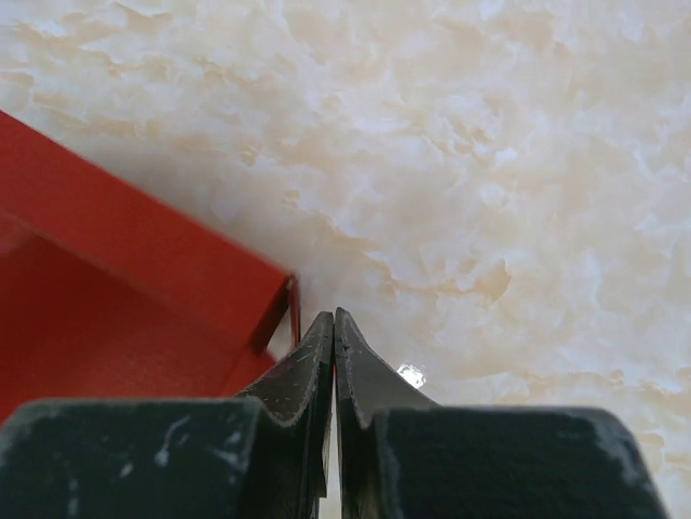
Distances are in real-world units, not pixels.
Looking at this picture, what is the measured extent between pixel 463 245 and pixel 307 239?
0.08 metres

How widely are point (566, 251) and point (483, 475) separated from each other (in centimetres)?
21.2

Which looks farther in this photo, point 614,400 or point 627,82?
point 627,82

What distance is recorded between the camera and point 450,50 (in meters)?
0.22

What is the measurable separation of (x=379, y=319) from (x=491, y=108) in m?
0.12

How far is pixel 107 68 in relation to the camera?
200mm

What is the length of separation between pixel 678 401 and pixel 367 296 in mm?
168

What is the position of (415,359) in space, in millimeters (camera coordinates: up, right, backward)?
(-45, 33, -200)

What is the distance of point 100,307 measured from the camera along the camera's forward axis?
18.5 centimetres

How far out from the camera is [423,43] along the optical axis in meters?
0.22

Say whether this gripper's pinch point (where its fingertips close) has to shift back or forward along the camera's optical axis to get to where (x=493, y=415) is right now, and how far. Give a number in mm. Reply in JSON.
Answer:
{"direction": "back", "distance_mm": 116}

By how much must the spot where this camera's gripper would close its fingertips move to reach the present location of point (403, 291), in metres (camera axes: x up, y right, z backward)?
(0.007, 0.031, -0.054)

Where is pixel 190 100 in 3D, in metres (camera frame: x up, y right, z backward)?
(0.078, -0.075, -0.202)

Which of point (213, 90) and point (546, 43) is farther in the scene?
point (546, 43)

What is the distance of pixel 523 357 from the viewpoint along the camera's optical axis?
20.6 centimetres

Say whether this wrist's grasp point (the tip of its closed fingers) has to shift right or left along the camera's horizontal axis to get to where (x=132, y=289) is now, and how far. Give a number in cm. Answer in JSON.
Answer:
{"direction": "left", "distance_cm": 9.1}

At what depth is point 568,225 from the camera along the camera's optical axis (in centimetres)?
21.6

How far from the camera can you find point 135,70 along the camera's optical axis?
201 millimetres

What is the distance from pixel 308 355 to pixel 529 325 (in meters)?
0.15

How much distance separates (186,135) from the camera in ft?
0.66

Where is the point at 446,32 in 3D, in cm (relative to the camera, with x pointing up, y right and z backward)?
(12.1, 5.3, -22.1)

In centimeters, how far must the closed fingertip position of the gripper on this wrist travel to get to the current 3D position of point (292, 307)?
5.2

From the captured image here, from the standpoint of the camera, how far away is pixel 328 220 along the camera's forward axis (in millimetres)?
203

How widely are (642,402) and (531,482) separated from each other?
232 mm

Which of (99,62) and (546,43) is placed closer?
(99,62)
